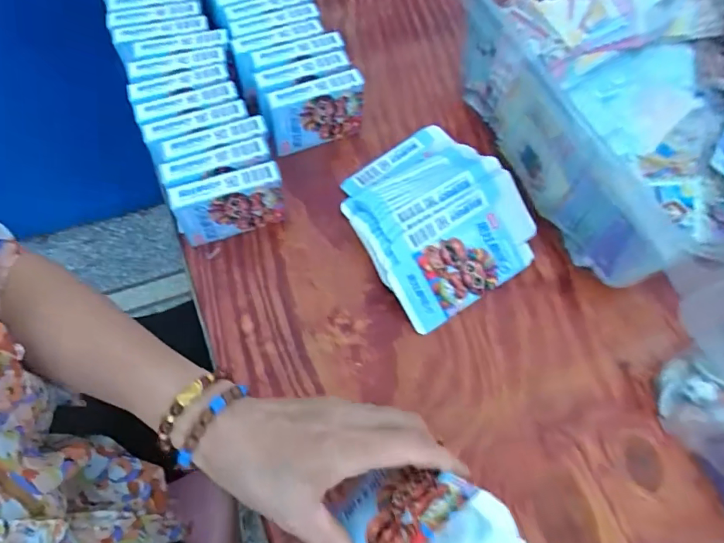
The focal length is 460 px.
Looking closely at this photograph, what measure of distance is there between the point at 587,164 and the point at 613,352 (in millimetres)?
160

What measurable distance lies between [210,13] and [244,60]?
0.255 ft

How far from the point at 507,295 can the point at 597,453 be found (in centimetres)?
14.0

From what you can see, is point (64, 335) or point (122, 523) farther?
point (122, 523)

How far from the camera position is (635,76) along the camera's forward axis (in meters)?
0.423

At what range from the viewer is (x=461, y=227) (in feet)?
1.338

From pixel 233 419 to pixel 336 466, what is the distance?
6.7 cm

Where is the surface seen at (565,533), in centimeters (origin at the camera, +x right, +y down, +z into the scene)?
(14.7, 19.2, 34.4)

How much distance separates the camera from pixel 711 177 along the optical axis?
413mm

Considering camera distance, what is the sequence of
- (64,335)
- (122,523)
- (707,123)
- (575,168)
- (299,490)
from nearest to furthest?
(299,490) < (64,335) < (122,523) < (575,168) < (707,123)

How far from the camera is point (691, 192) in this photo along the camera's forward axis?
1.313 feet

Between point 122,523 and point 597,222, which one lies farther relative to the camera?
point 597,222

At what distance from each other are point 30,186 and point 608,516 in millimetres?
1209

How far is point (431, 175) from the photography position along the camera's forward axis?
0.438 m

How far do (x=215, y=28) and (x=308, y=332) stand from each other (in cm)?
32.2

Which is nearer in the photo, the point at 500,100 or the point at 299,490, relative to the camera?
the point at 299,490

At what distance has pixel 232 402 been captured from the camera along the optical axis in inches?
11.10

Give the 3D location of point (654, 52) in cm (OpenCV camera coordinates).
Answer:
(25.5, -19.2, 42.2)

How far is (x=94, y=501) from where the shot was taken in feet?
1.068

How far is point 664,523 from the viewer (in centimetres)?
34.9

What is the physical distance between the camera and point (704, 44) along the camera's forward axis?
42.9 cm

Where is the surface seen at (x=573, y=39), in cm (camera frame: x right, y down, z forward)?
(18.6, -20.6, 42.2)

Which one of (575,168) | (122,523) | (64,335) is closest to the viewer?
(64,335)
